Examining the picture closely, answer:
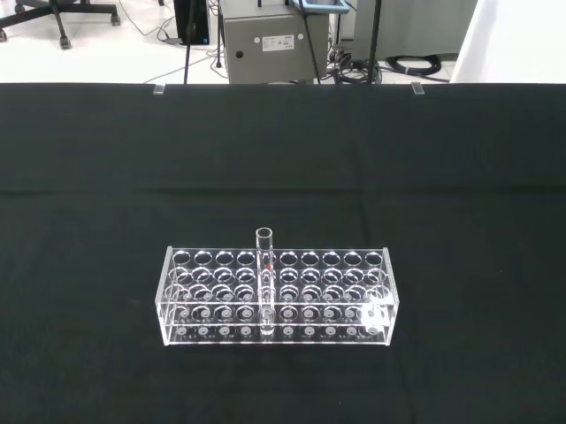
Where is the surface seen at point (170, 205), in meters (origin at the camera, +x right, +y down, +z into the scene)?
(-0.166, -0.011, 0.782)

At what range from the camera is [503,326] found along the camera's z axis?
627 mm

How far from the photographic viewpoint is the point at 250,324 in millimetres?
584

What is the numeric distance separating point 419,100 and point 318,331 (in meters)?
0.598

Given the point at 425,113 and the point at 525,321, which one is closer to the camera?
the point at 525,321

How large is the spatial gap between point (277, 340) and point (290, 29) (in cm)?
165.9

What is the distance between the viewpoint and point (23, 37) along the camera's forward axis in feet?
9.479

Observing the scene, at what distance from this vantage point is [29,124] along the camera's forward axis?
37.00 inches

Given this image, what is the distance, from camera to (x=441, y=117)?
0.991 meters

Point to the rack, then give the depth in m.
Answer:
[277, 295], 0.579 m

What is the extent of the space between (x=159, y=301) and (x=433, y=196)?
45.1 cm

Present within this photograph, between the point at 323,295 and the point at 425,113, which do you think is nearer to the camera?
the point at 323,295

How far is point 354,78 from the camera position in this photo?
2.436 metres

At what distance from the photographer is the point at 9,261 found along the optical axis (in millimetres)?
689

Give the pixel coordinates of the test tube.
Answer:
[264, 279]

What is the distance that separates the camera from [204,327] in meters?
0.598

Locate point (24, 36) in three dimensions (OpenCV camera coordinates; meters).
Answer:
(-1.383, -0.937, 2.890)

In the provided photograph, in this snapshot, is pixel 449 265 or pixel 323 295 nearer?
pixel 323 295

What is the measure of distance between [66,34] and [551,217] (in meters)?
2.834
